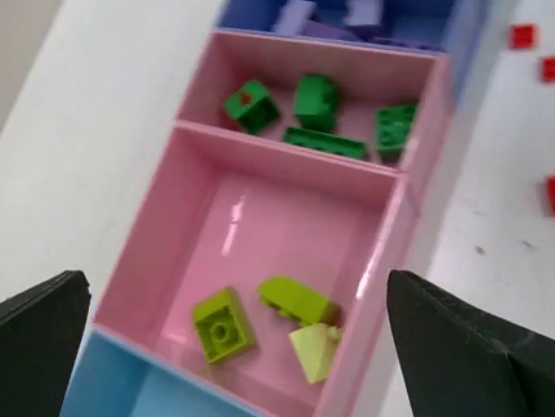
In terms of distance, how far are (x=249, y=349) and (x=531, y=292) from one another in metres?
0.183

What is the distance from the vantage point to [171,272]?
1.255 feet

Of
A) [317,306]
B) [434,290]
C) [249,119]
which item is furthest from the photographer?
[249,119]

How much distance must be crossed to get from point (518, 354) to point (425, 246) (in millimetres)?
257

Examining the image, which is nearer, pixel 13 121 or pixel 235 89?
pixel 235 89

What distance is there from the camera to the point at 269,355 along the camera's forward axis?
0.345m

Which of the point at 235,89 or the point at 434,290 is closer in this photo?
the point at 434,290

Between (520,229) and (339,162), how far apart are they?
0.404ft

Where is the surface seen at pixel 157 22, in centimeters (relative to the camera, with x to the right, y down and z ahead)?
(-11.7, -18.1, 49.0)

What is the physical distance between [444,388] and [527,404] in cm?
3.3

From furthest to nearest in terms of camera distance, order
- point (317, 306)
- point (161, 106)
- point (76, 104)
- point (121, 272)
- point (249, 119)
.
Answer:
1. point (76, 104)
2. point (161, 106)
3. point (249, 119)
4. point (121, 272)
5. point (317, 306)

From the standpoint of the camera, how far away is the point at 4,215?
0.488 metres

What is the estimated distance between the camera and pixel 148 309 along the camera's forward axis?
370 millimetres

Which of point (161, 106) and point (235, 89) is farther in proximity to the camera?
point (161, 106)

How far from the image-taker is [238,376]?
343 mm

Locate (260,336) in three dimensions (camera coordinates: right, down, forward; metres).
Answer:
(-0.012, 0.090, 0.351)

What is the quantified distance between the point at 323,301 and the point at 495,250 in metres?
0.112

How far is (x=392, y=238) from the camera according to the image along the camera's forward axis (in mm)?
284

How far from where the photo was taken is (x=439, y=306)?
0.111m

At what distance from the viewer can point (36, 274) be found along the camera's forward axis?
449 millimetres

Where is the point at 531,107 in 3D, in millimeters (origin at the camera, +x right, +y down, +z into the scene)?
(165, -66, 338)

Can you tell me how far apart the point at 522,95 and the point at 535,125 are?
2.3cm

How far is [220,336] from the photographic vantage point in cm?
34.6
